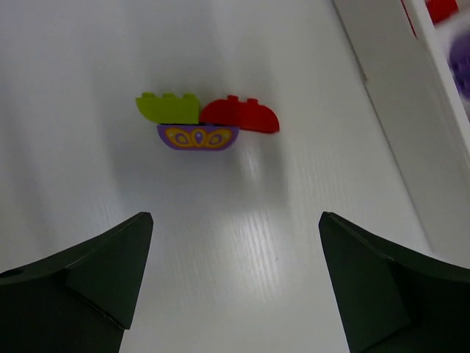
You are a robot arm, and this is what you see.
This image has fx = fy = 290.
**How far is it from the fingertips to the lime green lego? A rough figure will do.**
12 centimeters

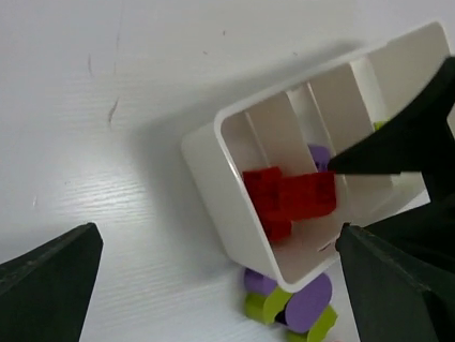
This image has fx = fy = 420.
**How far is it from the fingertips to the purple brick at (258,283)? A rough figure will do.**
24 centimeters

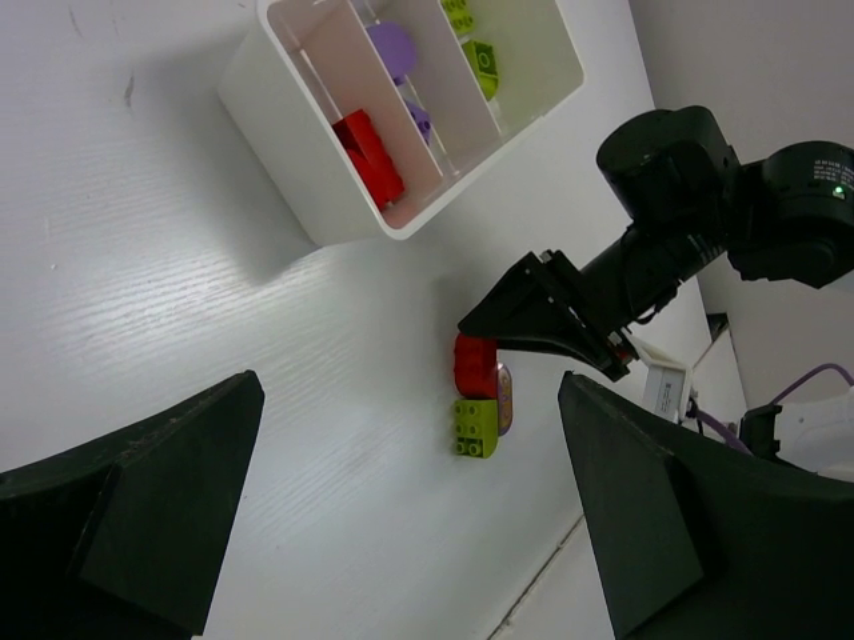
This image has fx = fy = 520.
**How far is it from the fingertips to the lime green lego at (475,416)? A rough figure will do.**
29 centimeters

